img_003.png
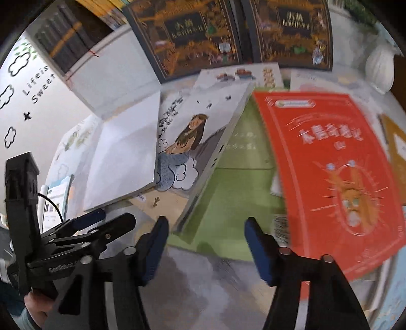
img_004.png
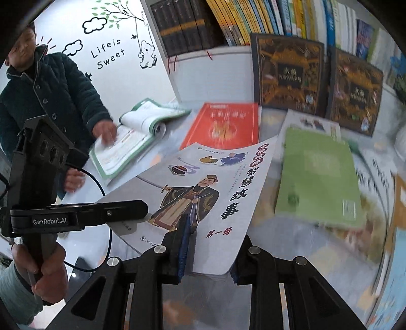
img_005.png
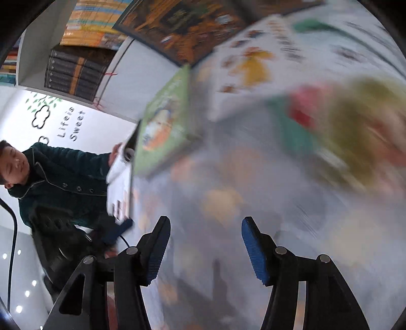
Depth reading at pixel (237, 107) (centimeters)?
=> 18.4 cm
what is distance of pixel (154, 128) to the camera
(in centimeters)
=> 28.9 cm
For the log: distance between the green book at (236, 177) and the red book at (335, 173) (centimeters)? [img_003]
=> 9.9 cm
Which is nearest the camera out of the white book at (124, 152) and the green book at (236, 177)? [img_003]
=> the green book
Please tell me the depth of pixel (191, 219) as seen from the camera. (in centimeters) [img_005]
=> 20.4 cm
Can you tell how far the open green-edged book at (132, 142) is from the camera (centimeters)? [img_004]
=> 42.7 cm
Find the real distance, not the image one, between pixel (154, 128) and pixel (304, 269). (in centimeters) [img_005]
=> 31.2 cm
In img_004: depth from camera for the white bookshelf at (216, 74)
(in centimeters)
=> 40.6 cm
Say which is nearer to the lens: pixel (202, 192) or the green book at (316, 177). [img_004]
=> pixel (202, 192)
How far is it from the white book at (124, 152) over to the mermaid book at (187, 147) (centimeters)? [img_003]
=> 11.5 cm
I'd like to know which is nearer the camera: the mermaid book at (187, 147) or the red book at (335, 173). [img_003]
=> the red book
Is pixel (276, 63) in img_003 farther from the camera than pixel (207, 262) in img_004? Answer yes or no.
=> yes
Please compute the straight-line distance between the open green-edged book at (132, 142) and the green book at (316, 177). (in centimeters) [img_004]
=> 47.7 cm
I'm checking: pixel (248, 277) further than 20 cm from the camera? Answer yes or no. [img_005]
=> no
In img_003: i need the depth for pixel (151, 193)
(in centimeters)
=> 17.3 cm
